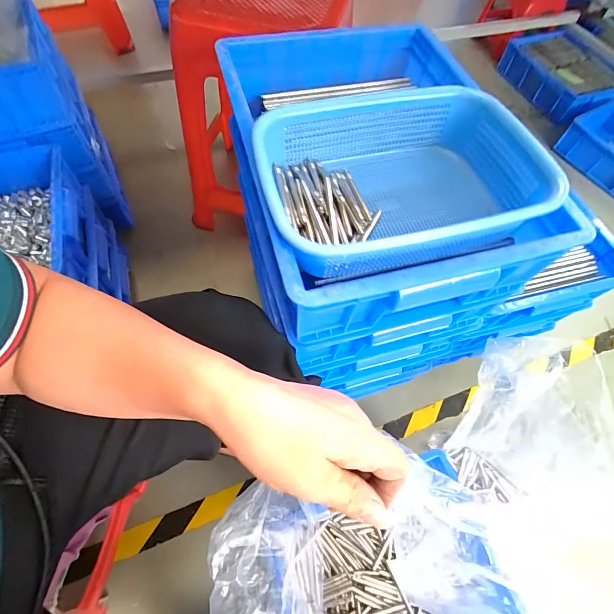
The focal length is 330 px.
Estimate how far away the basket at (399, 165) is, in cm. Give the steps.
Endpoints: (266, 206), (557, 163)
Real size ≈ 32.7 cm
Size in the image = √((557 - 266)² + (206 - 163)²) = 294 px
Depth = focal length · real size / size in the image = 330 · 32.7 / 294 = 36.7 cm
